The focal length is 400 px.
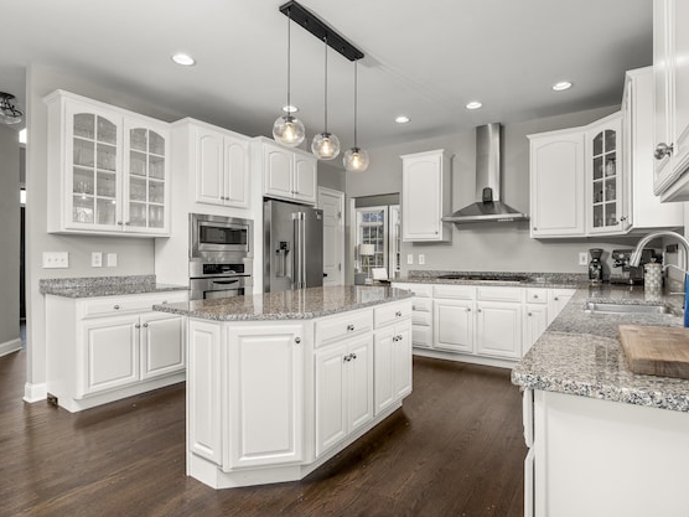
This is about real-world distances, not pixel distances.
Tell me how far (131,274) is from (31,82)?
164cm

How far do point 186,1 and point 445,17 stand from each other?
1524 mm

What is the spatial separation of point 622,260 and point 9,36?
508 centimetres

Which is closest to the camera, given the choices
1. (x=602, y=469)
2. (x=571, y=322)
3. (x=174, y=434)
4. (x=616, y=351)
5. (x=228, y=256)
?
(x=602, y=469)

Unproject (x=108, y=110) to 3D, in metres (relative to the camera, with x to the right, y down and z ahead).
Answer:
(-1.87, -1.17, 3.25)

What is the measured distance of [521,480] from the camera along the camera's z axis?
6.35 ft

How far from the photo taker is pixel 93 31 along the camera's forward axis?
2.62 m

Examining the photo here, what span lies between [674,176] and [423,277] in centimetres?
399

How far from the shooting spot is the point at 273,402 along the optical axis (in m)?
1.92

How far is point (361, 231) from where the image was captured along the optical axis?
5777mm

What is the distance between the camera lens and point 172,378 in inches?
137

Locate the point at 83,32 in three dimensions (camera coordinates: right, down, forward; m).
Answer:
(-1.67, -1.45, 2.63)

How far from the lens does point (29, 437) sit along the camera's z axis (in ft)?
8.09

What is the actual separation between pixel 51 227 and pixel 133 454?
189 cm

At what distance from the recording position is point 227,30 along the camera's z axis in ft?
8.58

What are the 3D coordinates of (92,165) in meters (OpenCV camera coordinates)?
(-1.97, -0.73, 3.20)

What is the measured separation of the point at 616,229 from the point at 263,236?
3.15m

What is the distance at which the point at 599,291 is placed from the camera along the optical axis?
294cm

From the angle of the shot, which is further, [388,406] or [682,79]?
[388,406]

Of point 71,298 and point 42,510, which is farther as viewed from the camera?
point 71,298

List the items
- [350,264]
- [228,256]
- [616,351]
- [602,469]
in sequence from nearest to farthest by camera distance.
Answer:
1. [602,469]
2. [616,351]
3. [228,256]
4. [350,264]

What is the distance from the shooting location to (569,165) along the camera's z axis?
3703 mm

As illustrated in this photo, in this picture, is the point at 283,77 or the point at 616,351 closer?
the point at 616,351
